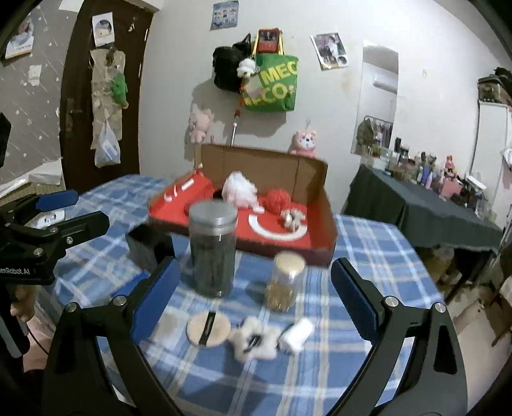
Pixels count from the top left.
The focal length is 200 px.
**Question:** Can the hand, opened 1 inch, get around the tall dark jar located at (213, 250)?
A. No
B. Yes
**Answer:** A.

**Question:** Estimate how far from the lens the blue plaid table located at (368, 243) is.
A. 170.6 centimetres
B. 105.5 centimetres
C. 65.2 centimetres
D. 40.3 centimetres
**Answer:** D.

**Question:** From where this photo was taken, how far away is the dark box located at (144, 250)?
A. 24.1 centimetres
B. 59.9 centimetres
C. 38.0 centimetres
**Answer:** A.

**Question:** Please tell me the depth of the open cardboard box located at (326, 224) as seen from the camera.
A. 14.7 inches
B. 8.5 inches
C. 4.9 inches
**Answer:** A.

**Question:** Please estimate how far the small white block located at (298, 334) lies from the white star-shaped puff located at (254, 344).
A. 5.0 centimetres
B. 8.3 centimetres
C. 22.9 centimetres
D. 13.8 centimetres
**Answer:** A.

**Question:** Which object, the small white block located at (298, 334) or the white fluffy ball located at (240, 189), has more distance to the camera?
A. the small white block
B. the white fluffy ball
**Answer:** B.

